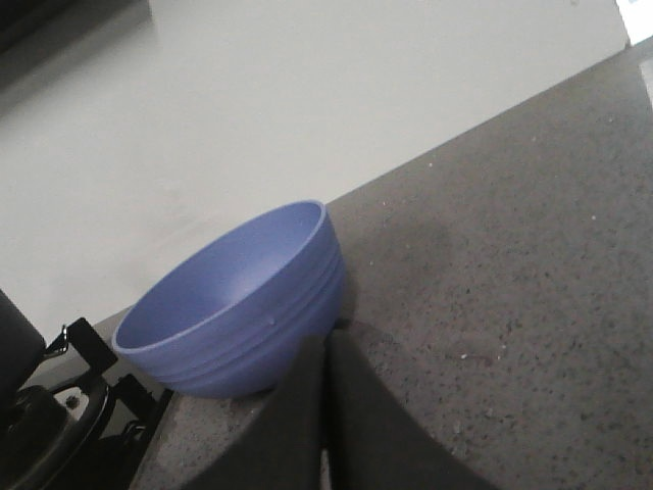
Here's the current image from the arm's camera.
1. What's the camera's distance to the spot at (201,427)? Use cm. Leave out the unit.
30.4
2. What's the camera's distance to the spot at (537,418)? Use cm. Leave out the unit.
18.9
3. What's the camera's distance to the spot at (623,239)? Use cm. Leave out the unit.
25.3
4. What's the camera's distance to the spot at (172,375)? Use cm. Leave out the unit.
25.7
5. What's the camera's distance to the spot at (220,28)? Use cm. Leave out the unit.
51.2
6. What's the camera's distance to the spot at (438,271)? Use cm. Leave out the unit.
31.7
